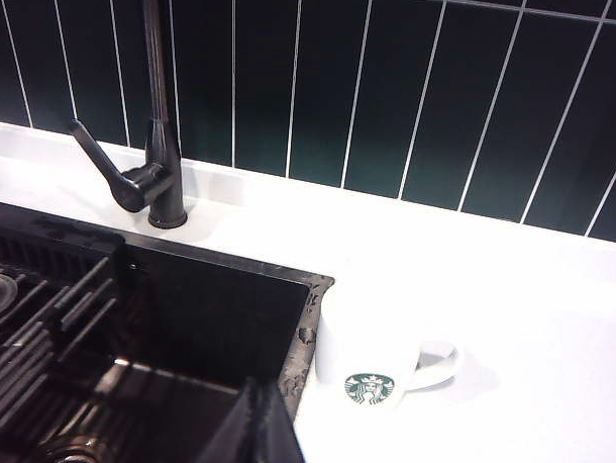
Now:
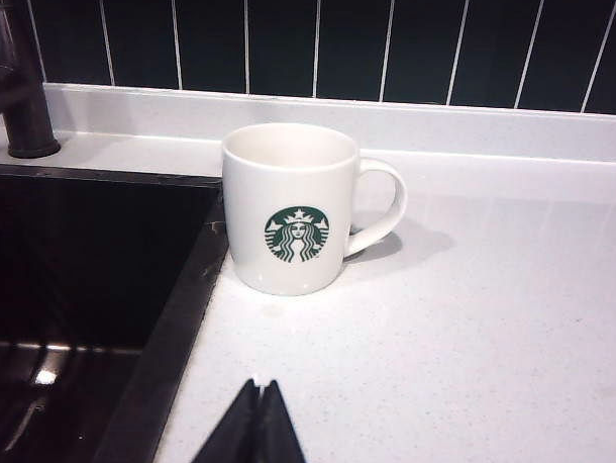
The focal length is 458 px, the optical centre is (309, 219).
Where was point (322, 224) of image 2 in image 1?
[389, 385]
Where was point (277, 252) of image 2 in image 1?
[352, 396]
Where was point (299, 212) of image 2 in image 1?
[373, 377]
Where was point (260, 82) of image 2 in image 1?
[353, 181]
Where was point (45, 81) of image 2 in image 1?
[181, 160]
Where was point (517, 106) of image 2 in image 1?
[588, 234]
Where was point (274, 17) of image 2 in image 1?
[374, 134]
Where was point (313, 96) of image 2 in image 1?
[398, 198]
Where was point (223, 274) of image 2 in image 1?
[308, 387]
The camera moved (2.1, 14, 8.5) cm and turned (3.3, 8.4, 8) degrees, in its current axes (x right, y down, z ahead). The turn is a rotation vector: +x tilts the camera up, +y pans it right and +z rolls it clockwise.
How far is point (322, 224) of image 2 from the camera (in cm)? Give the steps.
In image 1: (389, 385)
Lens distortion: small
With the camera's turn undone = (389, 385) rotated by (-3.3, -8.4, -8) degrees = (346, 404)
Shift in y = 404 − 224 = 180 px
Pixels from centre = 404 − 219 = 185 px
Depth = (focal length × move down − pixels from centre × move ahead) ÷ shift = (458 × 14 − 185 × 8.5) ÷ 180 = (6412 − 1572.5) ÷ 180 = 4839.5 ÷ 180 = 26.9 cm
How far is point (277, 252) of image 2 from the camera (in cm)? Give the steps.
In image 1: (352, 396)
Lens distortion: small
With the camera's turn undone = (352, 396) rotated by (-3.3, -8.4, -8) degrees = (312, 422)
Shift in y = 422 − 252 = 170 px
Pixels from centre = 422 − 219 = 203 px
Depth = (focal length × move down − pixels from centre × move ahead) ÷ shift = (458 × 14 − 203 × 8.5) ÷ 170 = (6412 − 1725.5) ÷ 170 = 4686.5 ÷ 170 = 27.6 cm
